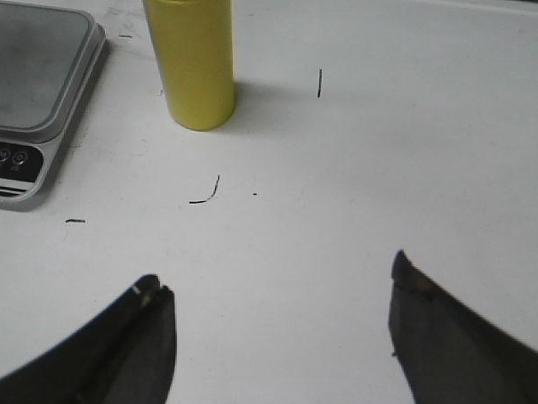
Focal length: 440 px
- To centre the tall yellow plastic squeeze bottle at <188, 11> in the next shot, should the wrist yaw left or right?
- left
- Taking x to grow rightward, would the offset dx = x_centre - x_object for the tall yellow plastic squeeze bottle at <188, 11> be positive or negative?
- positive
